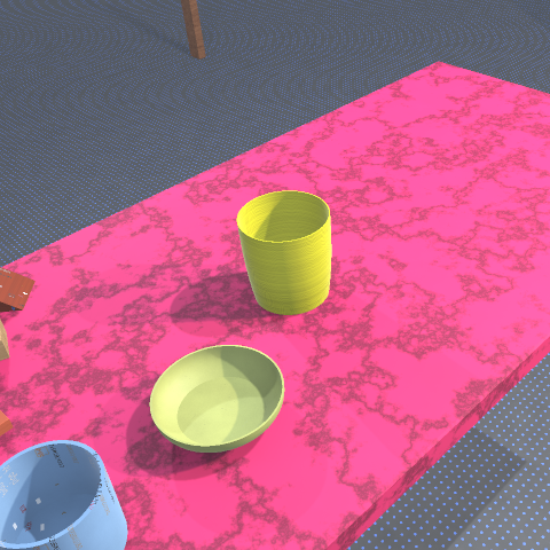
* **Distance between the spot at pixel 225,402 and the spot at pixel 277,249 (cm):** 14.5
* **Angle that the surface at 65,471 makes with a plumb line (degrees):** 1
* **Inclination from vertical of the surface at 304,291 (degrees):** 5
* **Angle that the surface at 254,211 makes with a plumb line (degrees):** 1
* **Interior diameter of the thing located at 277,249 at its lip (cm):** 8.8
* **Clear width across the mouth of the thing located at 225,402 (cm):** 10.8
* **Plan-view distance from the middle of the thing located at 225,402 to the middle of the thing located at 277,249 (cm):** 17.2
